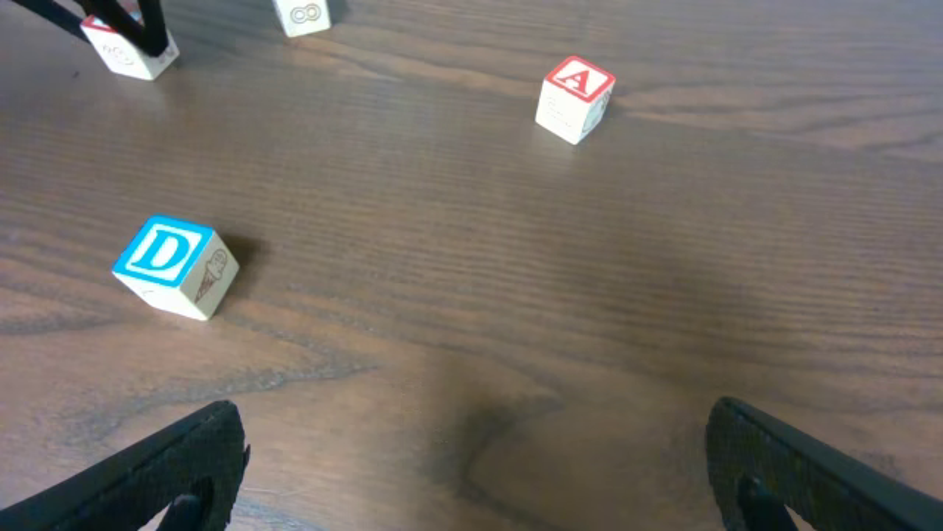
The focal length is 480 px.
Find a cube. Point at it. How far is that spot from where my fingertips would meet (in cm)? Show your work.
Where the fingertips would meet: at (466, 439), depth ≈ 9.5 cm
Cube: at (174, 266), depth ≈ 18.9 cm
Ahead = object depth − fingertip depth = 18.9 − 9.5 = 9.4 cm
Right of the fingertips ≈ -11.6 cm
Down from the fingertips ≈ -3.4 cm
Distance = √(ahead² + right² + down²) = √(9.4² + (-11.6)² + (-3.4)²) = 15.3 cm
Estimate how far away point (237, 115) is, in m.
0.275
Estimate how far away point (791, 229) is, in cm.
25.2
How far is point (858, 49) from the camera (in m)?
0.338
